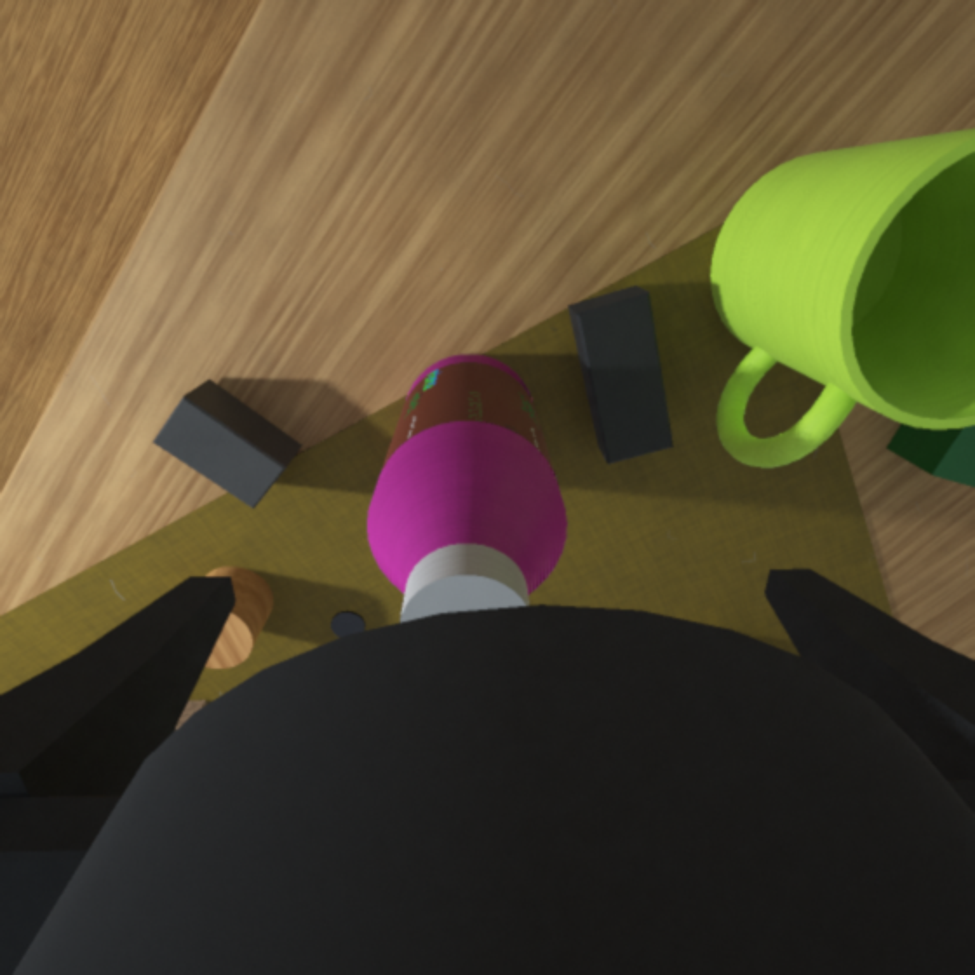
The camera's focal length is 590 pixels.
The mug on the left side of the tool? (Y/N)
N

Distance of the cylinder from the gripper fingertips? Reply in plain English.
21.1 cm.

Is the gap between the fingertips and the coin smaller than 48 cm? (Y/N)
Y

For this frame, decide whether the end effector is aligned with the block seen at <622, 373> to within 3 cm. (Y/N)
N

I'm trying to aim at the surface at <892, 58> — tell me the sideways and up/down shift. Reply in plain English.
14.6 cm to the right and 10.9 cm up in the gripper's own frame.

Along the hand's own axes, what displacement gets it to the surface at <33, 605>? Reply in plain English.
23.3 cm to the left, 12.5 cm down and 17.0 cm forward from the fingertips.

